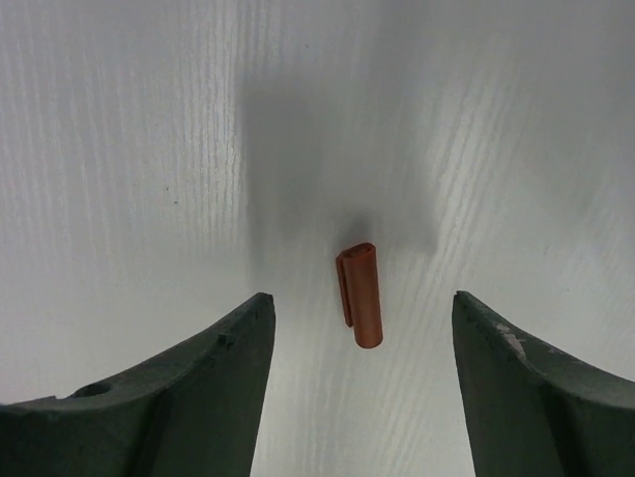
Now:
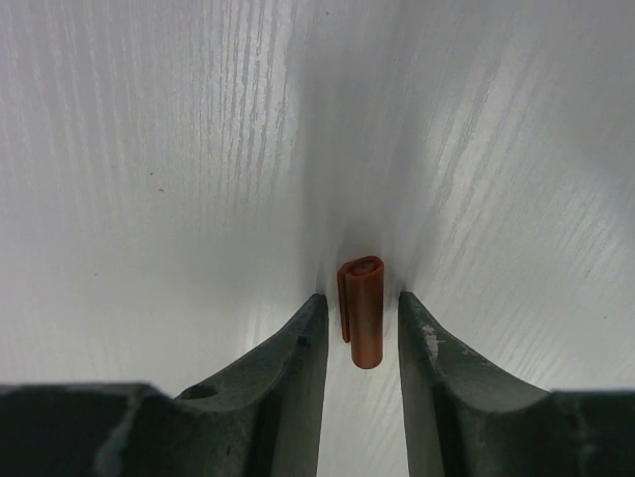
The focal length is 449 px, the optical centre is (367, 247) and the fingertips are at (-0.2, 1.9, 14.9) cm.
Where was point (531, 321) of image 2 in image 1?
[506, 296]
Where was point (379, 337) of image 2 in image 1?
[378, 318]
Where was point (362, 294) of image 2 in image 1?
[359, 276]
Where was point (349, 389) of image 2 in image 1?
[350, 369]
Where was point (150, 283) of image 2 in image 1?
[165, 287]
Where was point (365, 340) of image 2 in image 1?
[366, 322]
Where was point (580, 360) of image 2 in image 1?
[555, 328]
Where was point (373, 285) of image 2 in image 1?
[367, 266]
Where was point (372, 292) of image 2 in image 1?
[367, 274]
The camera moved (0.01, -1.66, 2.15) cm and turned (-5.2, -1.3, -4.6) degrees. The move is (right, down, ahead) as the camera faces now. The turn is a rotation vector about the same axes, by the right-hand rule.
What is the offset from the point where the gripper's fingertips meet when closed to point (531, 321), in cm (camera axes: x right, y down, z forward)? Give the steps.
In image 1: (506, 296)
Lens distortion: small
Corrected for the turn = (506, 296) rotated by (5.2, 1.3, 4.6) degrees = (513, 267)
Shift in y = 267 - 321 = -54 px
Pixels from centre = 267 - 247 = 20 px
Depth = (focal length * move down - pixels from centre * move ahead) / shift = (449 * (-1.66) - 20 * 2.15) / (-54) = (-745.34 - 43) / (-54) = -788.34 / (-54) = 14.6 cm
Right of the camera = (x - centre x) * depth / focal length = (531 - 367) * 14.6 / 449 = 5.3 cm
Down from the camera = (y - centre y) * depth / focal length = (321 - 247) * 14.6 / 449 = 2.4 cm
Offset = (right, down, depth) - fingertips = (5.3, 2.4, 14.6) - (-0.2, 1.9, 14.9) = (5.5, 0.5, -0.3) cm
Is that point where the fingertips would close? no
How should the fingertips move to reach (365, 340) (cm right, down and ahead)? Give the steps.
In image 1: (366, 322)
Lens distortion: small
Corrected for the turn = (366, 322) rotated by (5.2, 1.3, 4.6) degrees = (372, 281)
Shift in y = 281 - 340 = -59 px
Pixels from centre = 281 - 247 = 34 px
Depth = (focal length * move down - pixels from centre * move ahead) / shift = (449 * (-1.66) - 34 * 2.15) / (-59) = (-745.34 - 73.1) / (-59) = -818.44 / (-59) = 13.9 cm
Right of the camera = (x - centre x) * depth / focal length = (365 - 367) * 13.9 / 449 = -0.1 cm
Down from the camera = (y - centre y) * depth / focal length = (340 - 247) * 13.9 / 449 = 2.9 cm
Offset = (right, down, depth) - fingertips = (-0.1, 2.9, 13.9) - (-0.2, 1.9, 14.9) = (0.1, 1.0, -1.0) cm
Is that point where the fingertips would close? yes
